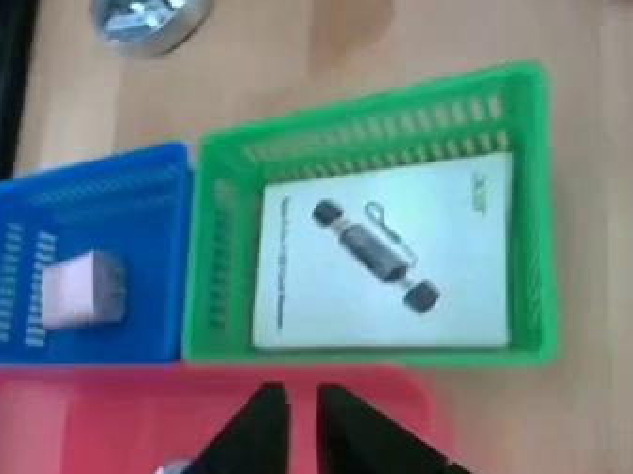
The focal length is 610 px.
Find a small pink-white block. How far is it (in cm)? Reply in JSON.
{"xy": [80, 291], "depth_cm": 35.5}
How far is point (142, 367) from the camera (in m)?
0.279
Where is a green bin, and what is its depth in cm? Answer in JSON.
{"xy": [373, 133], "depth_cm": 27.3}
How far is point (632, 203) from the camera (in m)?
0.247
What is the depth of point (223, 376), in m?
0.275
